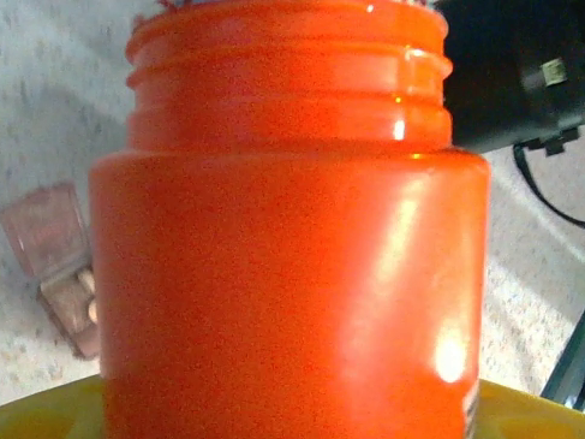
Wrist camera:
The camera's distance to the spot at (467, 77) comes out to 5.8 inches.
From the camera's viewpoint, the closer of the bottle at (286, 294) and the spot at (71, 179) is the bottle at (286, 294).
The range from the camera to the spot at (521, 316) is 14.3 inches.
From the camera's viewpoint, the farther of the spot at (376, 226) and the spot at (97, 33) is the spot at (97, 33).
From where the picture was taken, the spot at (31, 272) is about 7.3 inches away.
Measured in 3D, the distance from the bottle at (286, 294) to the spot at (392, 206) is 0.6 inches.
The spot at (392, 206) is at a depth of 1.9 inches.
